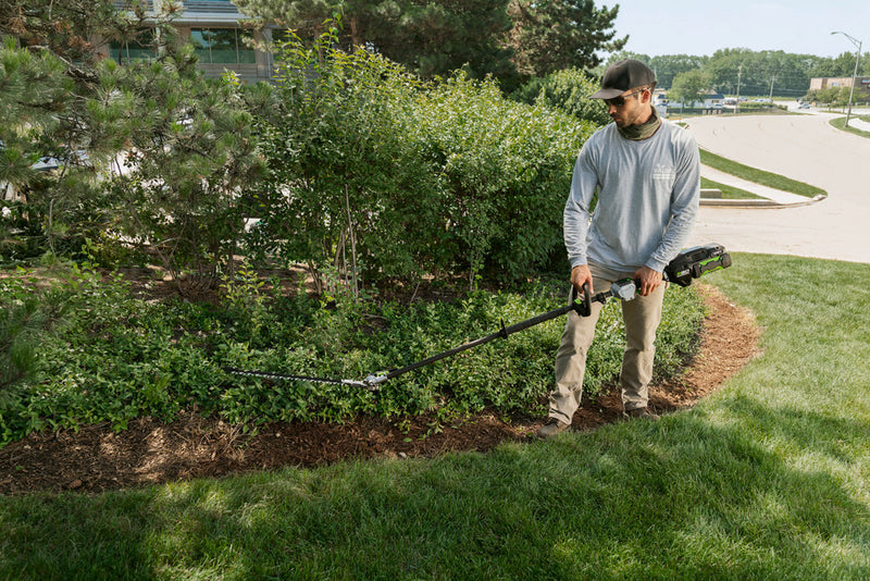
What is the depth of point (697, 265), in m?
3.28
